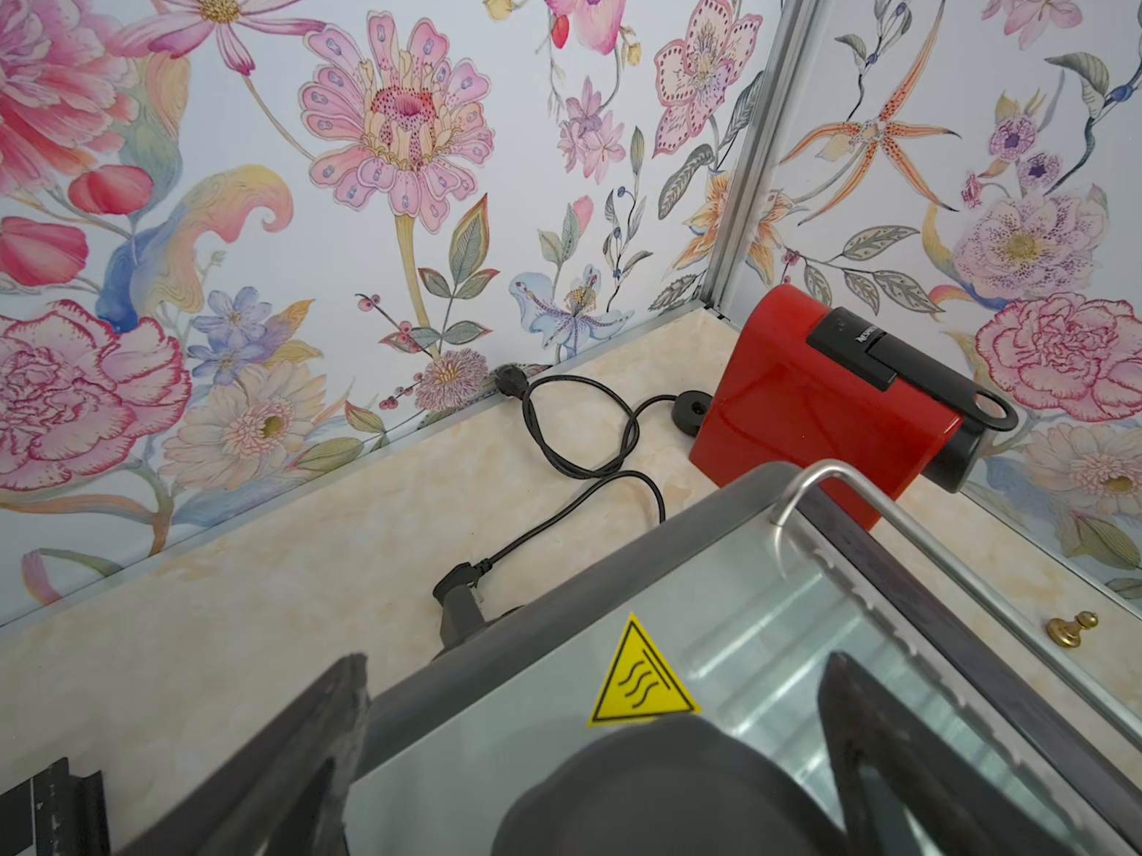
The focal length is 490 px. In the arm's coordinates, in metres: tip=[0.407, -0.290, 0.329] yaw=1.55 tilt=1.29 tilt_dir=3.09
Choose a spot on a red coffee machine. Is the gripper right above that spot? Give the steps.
Red coffee machine: at (829, 389)
Where the gripper would land: (576, 756)
Offset right in the image ≈ 0.211 m
Offset up in the image ≈ 0.272 m
Image right, in the arm's axes = (cos(yaw), sin(yaw)) = (cos(1.55), sin(1.55)) = (0.021, 1.000)
Image up, in the arm's axes = (-sin(yaw), cos(yaw)) = (-1.000, 0.021)
Move = offset right × image right + offset up × image up = 0.211 × (0.021, 1.000) + 0.272 × (-1.000, 0.021) = (-0.268, 0.217) m
Target = tip + move = (0.407, -0.290) + (-0.268, 0.217) = (0.139, -0.073) m
Length of the move = √((-0.268)² + 0.217²) = 0.345 m
Lined up (within 0.02 m)? 0.345 ≥ 0.02, so no
